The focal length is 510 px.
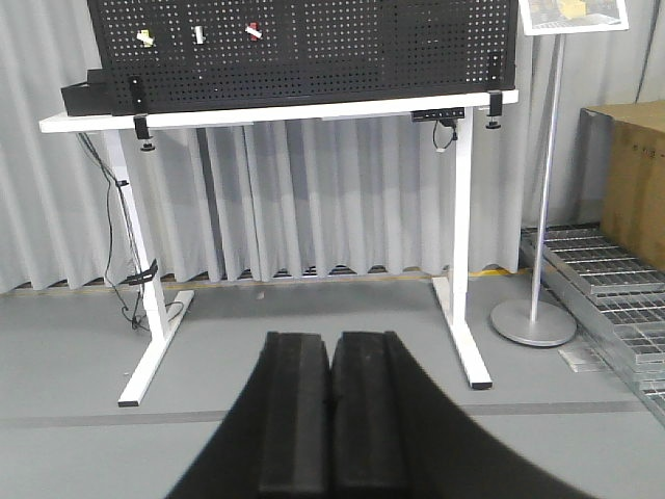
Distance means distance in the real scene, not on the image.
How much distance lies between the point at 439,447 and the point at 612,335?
1724 mm

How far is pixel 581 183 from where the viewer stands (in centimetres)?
222.7

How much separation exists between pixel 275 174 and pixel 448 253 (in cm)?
79.2

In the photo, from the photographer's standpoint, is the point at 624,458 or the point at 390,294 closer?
the point at 624,458

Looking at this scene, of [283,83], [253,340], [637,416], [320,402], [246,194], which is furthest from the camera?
[246,194]

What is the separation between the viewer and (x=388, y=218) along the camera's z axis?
2.102 metres

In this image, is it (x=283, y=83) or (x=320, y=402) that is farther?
(x=283, y=83)

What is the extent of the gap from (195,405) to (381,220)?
3.347 feet

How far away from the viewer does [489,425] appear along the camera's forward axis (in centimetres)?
138.5

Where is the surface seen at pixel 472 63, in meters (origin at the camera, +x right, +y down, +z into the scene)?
(0.337, -0.407, 1.245)

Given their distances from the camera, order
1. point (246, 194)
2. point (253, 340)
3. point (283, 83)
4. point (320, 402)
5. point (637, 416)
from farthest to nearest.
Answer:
point (246, 194)
point (253, 340)
point (637, 416)
point (283, 83)
point (320, 402)

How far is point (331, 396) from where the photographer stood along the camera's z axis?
0.094 metres

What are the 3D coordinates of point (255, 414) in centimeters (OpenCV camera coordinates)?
(-1.3, 3.0, 8.6)

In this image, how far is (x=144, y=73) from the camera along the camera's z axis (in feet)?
4.095

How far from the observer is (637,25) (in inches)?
76.61

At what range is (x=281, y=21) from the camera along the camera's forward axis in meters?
1.204

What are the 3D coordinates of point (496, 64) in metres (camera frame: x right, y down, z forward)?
(0.394, -0.404, 1.246)

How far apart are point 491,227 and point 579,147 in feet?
1.598

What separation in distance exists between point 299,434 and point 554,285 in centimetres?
203.3

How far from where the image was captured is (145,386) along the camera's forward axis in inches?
64.19

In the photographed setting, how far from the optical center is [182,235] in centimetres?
216.5

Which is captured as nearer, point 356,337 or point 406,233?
point 356,337

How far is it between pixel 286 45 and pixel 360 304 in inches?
43.37
